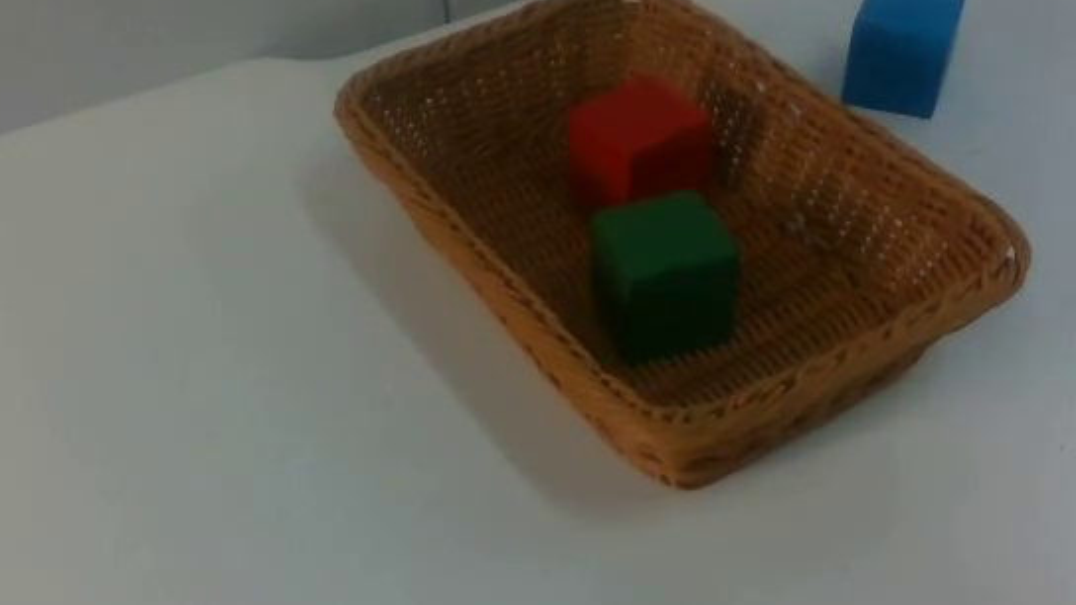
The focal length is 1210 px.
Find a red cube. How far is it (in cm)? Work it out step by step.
Pixel: (641, 141)
Endpoints: (570, 150), (710, 123)
Span in the image = sqrt((710 - 570)^2 + (150 - 123)^2) = 143 px
Real span ≈ 6.6 cm
Depth = focal length * real span / span in the image = 1210 * 6.6 / 143 = 55.8 cm
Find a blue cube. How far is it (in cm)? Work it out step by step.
Pixel: (902, 44)
Endpoints: (850, 36), (949, 56)
Span in the image = sqrt((949 - 850)^2 + (56 - 36)^2) = 101 px
Real span ≈ 5.0 cm
Depth = focal length * real span / span in the image = 1210 * 5.0 / 101 = 59.9 cm
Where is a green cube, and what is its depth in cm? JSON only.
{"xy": [661, 269], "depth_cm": 49.7}
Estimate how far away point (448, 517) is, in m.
0.500
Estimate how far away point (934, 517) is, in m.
0.482
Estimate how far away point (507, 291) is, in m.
0.492
